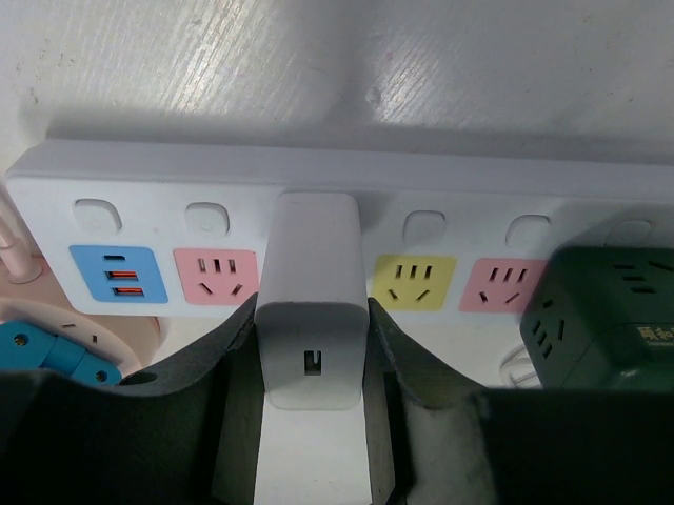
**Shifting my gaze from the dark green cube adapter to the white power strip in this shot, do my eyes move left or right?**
left

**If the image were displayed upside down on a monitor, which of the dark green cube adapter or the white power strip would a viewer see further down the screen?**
the white power strip

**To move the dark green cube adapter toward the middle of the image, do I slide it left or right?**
left

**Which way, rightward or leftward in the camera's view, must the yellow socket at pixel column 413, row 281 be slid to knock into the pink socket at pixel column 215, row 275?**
leftward

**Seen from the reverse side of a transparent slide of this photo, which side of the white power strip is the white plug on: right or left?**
right

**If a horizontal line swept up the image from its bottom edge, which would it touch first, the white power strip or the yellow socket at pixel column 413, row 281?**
the yellow socket

